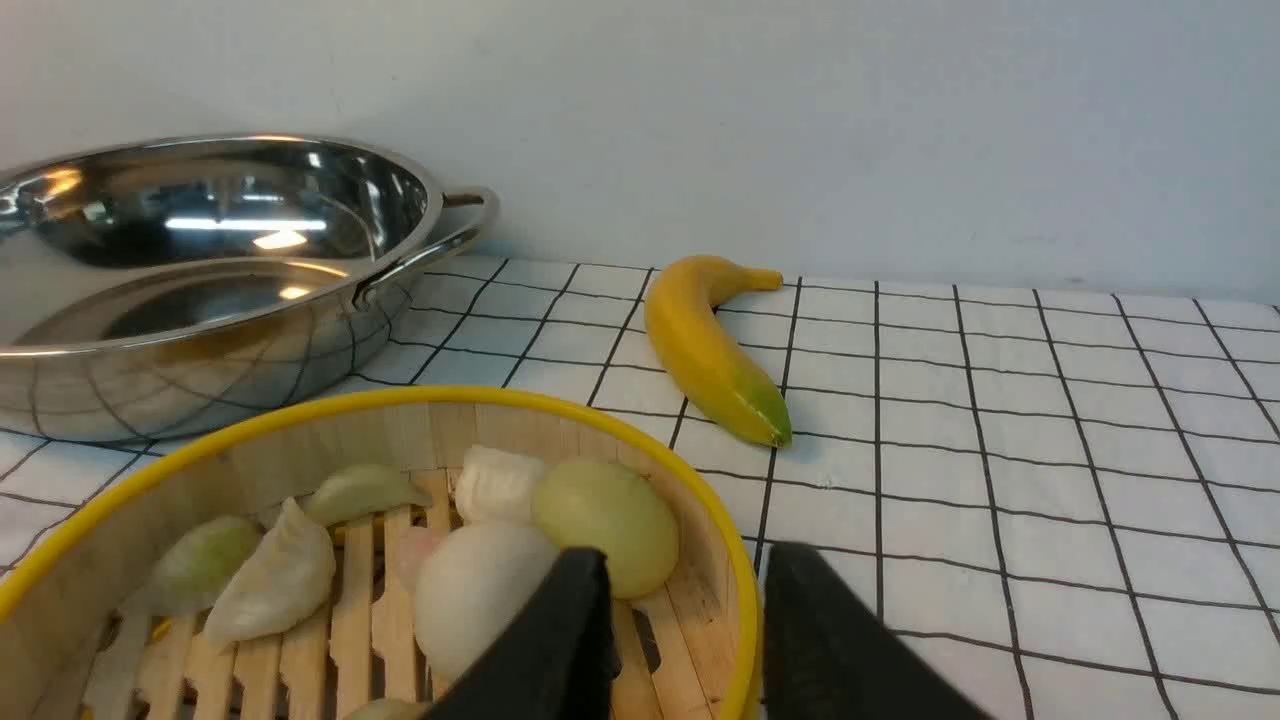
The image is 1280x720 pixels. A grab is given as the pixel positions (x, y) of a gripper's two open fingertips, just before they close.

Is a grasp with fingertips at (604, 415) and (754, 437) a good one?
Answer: No

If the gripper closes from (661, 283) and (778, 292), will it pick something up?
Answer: No

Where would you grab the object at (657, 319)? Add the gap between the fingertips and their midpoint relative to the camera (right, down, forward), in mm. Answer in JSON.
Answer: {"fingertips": [[623, 358], [734, 330]], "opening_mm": 70, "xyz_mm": [12, -18, 502]}

